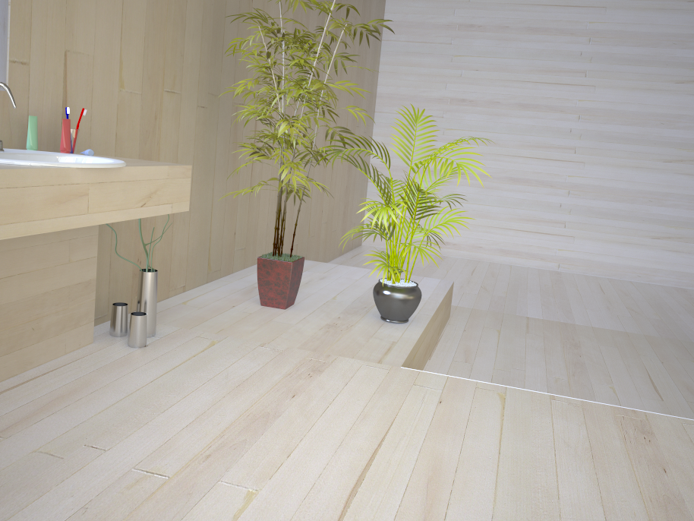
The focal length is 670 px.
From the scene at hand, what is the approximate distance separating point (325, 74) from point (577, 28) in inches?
118

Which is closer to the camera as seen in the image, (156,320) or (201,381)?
(201,381)

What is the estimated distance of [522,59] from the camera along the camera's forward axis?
7.12m

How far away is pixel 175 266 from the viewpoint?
11.9 feet

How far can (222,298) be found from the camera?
3.71m

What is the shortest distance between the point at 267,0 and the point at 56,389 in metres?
2.97

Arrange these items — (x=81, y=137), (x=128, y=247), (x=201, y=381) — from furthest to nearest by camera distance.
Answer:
(x=128, y=247)
(x=81, y=137)
(x=201, y=381)

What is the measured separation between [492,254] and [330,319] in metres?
4.37

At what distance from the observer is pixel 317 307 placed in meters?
3.71

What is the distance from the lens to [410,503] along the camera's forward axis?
180 cm

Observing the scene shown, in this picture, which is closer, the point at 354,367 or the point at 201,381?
the point at 201,381

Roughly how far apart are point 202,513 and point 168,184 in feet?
3.94

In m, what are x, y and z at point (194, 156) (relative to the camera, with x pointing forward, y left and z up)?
(3.66, 0.84, 0.57)

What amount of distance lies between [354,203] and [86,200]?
5.39 m

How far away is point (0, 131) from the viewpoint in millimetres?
2298

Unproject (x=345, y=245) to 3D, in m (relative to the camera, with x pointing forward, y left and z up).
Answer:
(7.17, 0.01, 0.16)

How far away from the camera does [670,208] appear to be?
6.97 meters

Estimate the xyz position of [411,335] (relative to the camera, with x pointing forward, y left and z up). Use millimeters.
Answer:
(3359, -322, -370)

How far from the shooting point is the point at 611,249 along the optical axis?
7174 mm

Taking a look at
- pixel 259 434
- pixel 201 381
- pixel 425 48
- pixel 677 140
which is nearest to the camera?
pixel 259 434

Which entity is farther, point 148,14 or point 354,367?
point 148,14

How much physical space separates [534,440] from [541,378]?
153 cm

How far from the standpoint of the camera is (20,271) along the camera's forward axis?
2310mm
